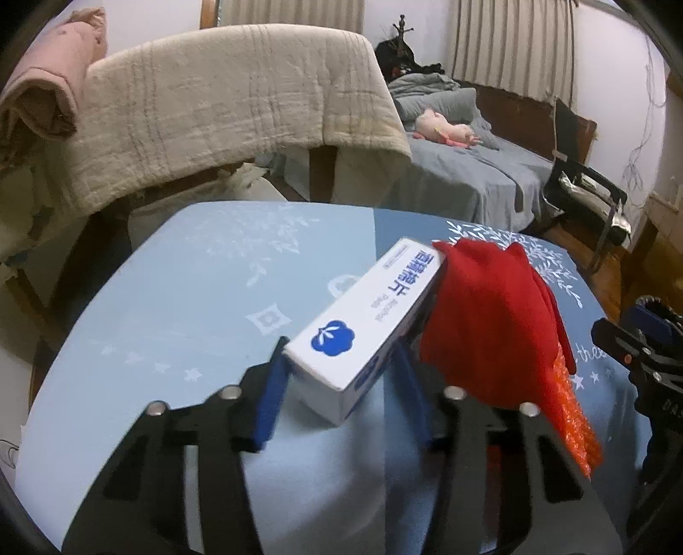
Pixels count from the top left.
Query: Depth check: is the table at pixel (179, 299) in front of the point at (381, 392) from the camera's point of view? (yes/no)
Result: no
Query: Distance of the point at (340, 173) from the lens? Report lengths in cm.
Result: 56.8
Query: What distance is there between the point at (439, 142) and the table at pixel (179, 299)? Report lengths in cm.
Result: 118.5
